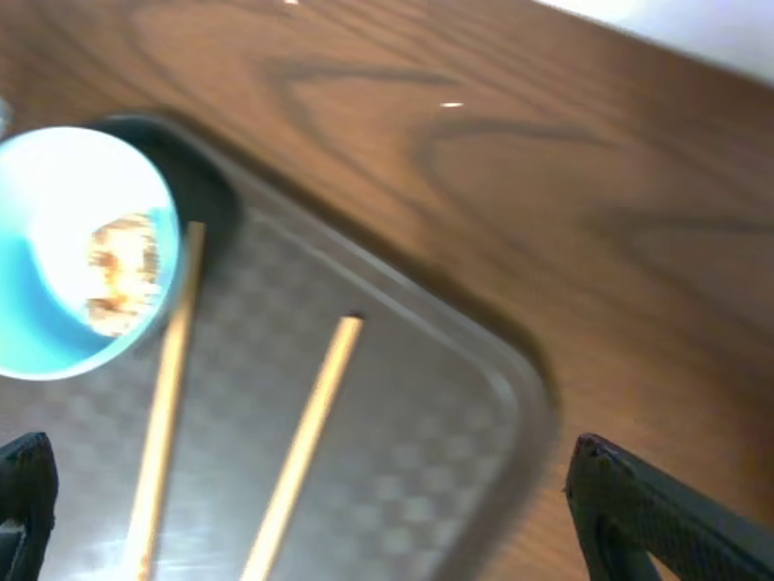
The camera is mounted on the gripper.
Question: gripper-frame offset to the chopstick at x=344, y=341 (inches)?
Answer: right: 0.5 in, down: 2.5 in and forward: 6.3 in

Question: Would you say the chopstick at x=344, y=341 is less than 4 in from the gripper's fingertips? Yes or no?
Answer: no

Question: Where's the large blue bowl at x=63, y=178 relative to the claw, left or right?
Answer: left

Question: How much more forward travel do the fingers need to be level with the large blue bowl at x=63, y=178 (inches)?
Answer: 7.7 in

